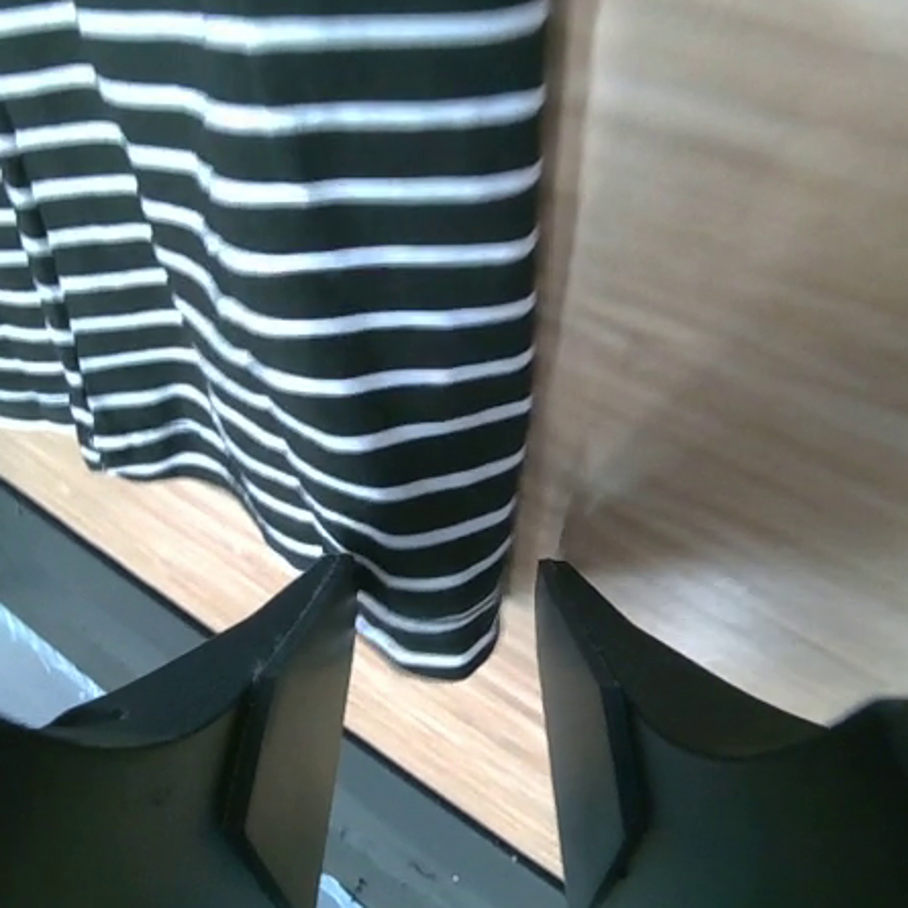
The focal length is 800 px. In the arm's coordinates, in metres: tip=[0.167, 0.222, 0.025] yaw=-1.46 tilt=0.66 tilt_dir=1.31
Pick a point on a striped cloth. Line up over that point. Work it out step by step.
Striped cloth: at (223, 221)
Spot straight below the gripper: (441, 566)
Error right in the picture ≈ -0.031 m
Error up in the picture ≈ 0.062 m
Picture right, in the arm's axes = (cos(yaw), sin(yaw)) = (cos(-1.46), sin(-1.46)) = (0.111, -0.994)
Picture up, in the arm's axes = (-sin(yaw), cos(yaw)) = (0.994, 0.111)
Move = error right * picture right + error up * picture up = -0.031 * (0.111, -0.994) + 0.062 * (0.994, 0.111) = (0.058, 0.038) m
New position = tip + move = (0.167, 0.222) + (0.058, 0.038) = (0.225, 0.260) m
Length of the move = sqrt(0.058^2 + 0.038^2) = 0.069 m
Already lined up (within 0.02 m)? 0.069 >= 0.02, so no
